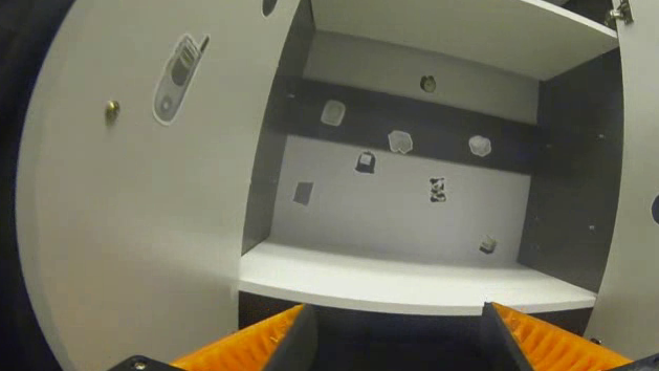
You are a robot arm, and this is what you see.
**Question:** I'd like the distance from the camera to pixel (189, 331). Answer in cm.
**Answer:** 20.6 centimetres

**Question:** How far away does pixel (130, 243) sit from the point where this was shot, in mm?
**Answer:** 137 millimetres

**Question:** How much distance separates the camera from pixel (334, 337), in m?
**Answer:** 0.549 metres

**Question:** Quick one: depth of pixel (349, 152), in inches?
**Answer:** 23.4 inches

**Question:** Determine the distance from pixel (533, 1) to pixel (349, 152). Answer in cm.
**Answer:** 41.3 centimetres

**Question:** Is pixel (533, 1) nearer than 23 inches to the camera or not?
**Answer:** yep

